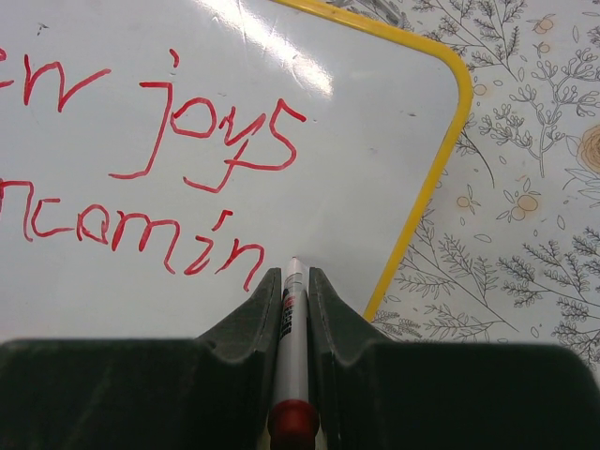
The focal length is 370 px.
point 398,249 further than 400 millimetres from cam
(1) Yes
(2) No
2
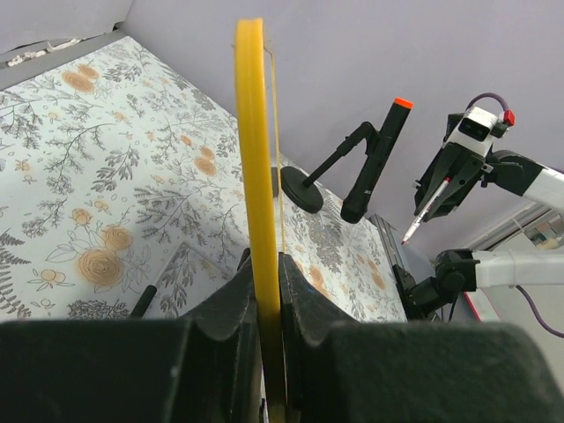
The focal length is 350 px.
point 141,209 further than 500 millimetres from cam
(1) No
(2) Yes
1
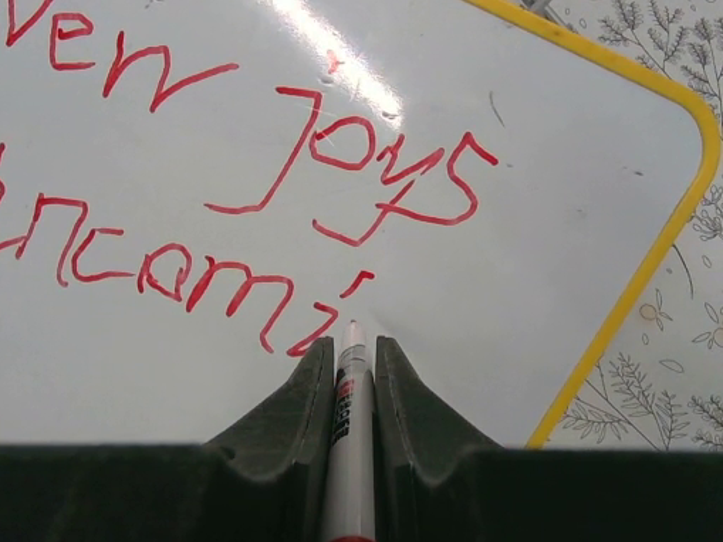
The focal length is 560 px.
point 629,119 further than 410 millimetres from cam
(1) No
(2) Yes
1
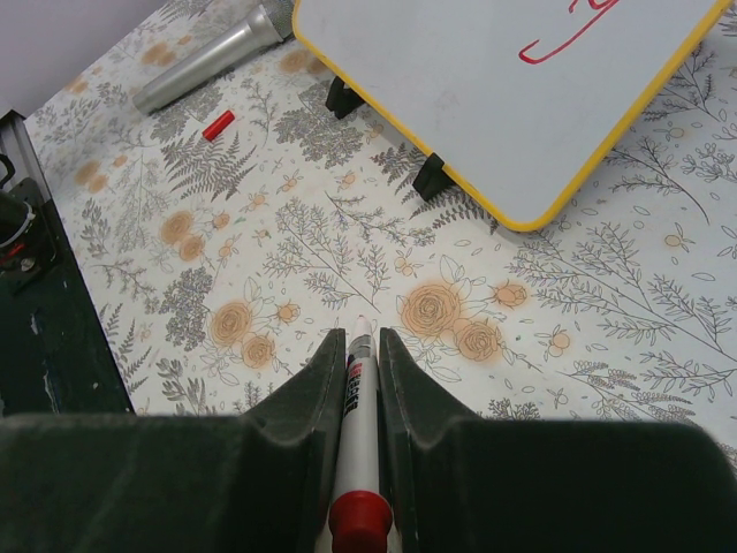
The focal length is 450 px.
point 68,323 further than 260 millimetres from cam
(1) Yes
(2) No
1
